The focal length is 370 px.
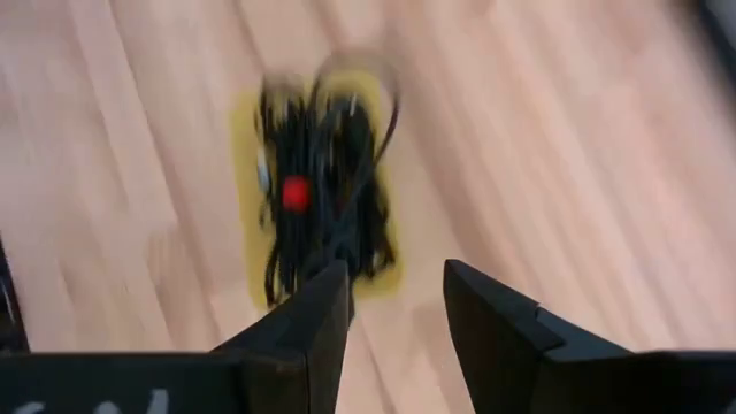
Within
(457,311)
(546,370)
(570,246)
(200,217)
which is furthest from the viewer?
(200,217)

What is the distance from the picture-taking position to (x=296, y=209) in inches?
13.59

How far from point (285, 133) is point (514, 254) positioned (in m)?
0.239

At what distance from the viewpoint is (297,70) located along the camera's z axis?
37.7cm

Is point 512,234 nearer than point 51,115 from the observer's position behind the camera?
Yes

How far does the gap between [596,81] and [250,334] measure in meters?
0.393

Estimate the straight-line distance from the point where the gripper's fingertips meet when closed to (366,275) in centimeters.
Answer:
24.5

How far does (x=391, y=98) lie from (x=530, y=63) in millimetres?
135

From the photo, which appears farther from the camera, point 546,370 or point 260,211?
point 260,211

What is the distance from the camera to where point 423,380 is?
34.0 centimetres

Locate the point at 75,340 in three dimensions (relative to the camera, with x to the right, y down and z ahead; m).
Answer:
(-0.292, 0.132, 0.375)

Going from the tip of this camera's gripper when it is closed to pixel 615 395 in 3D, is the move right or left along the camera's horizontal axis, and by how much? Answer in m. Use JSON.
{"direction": "right", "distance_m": 0.019}

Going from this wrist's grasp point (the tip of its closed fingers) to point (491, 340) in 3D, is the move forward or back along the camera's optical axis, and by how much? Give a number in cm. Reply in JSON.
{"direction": "back", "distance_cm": 3.3}

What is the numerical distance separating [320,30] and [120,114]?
0.744 feet

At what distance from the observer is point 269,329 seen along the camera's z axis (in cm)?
6.6

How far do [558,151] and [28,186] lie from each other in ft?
1.761

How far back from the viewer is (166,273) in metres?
0.371

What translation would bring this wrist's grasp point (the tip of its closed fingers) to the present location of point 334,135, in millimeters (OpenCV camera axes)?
(-39, -87, 236)

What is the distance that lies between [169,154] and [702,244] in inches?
19.83

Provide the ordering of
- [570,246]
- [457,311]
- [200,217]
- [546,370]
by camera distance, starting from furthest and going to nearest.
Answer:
[200,217] > [570,246] > [457,311] > [546,370]

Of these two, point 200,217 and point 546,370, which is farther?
point 200,217

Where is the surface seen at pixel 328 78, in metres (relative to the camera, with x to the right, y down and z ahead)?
(-0.037, -0.130, 0.373)

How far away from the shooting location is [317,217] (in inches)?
13.41

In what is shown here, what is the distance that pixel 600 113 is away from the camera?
1.128ft

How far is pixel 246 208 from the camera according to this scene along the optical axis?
36.9cm

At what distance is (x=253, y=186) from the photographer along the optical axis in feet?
1.215

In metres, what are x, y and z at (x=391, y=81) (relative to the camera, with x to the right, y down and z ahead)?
(0.025, -0.125, 0.366)
